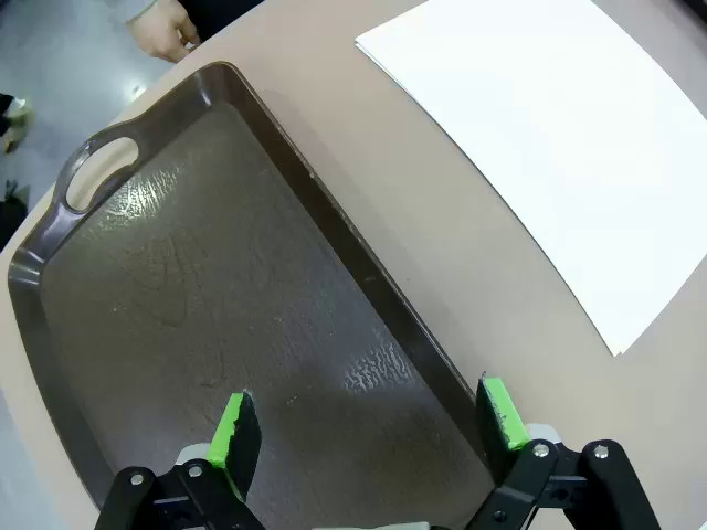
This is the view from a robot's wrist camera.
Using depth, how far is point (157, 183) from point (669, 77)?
around 43.6 centimetres

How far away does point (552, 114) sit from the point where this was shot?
around 24.5 centimetres

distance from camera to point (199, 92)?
around 27.0 centimetres

